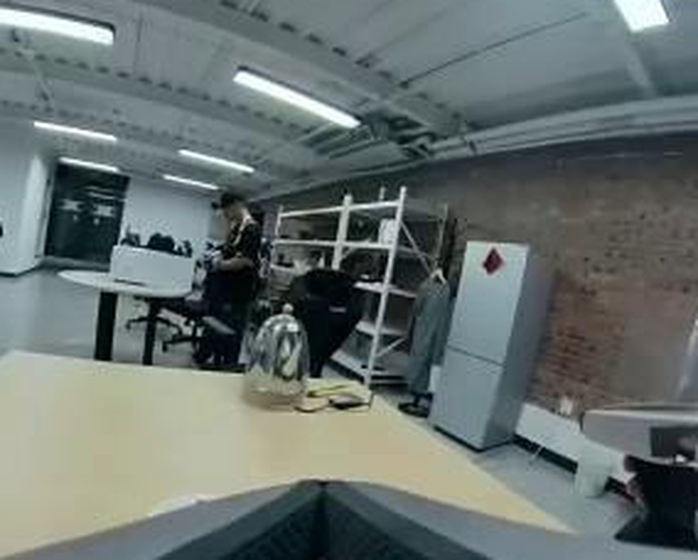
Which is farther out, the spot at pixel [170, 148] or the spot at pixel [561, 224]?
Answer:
spot at pixel [170, 148]
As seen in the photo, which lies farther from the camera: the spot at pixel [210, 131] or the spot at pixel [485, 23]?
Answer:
spot at pixel [210, 131]
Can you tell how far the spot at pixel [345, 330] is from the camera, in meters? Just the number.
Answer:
1.68
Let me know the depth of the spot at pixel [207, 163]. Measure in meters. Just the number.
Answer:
5.19
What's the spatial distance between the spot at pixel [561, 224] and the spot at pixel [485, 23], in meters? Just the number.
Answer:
1.61
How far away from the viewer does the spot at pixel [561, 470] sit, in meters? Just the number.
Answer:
2.35
